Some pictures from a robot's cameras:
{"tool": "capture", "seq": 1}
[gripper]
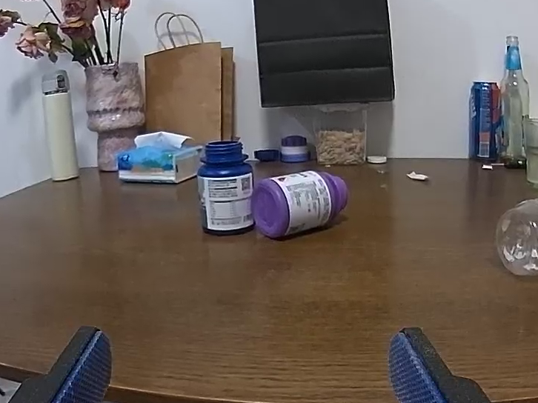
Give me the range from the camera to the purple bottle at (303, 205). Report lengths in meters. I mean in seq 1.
0.465 meters.
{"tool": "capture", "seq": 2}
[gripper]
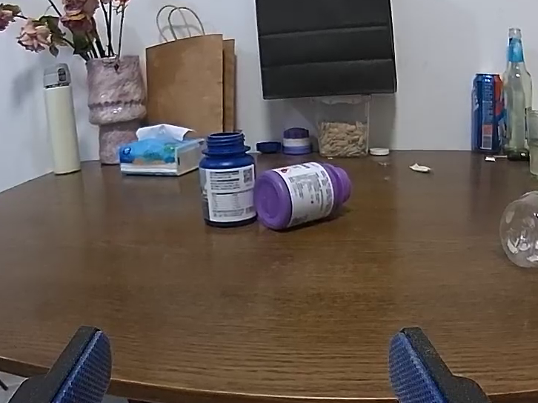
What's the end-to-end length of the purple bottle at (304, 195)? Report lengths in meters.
0.106 meters.
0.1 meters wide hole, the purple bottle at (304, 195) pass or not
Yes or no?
Yes.
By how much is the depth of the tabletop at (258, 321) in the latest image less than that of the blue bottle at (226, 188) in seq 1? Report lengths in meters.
0.184 meters.
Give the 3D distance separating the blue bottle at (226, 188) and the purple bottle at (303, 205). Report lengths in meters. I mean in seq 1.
0.084 meters.
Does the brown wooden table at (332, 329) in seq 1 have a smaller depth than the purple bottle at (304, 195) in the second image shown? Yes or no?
Yes.
